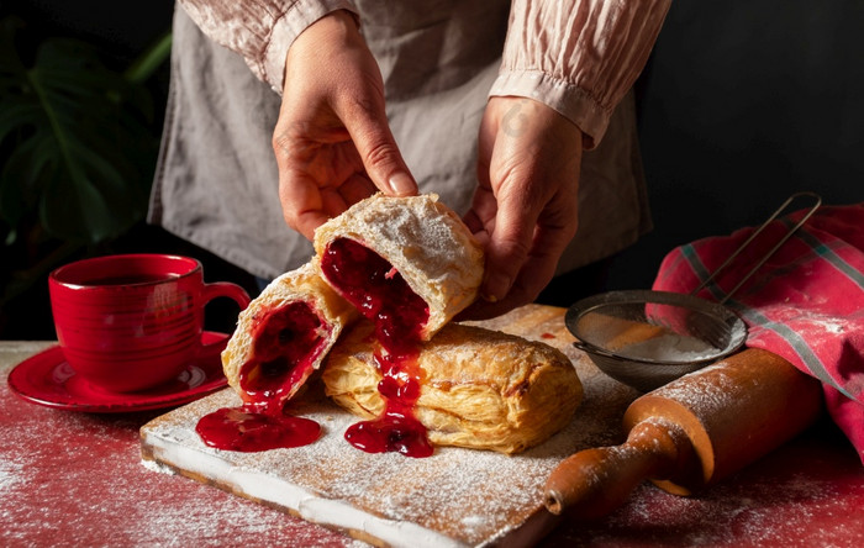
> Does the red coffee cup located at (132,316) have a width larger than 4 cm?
Yes.
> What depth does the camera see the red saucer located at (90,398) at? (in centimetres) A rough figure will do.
86
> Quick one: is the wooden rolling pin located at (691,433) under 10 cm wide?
Yes.
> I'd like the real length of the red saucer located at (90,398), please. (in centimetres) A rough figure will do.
14
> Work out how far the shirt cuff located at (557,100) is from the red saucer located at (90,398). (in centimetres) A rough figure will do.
37
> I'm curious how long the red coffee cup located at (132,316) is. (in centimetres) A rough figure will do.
13
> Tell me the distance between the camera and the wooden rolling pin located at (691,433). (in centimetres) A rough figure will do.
75
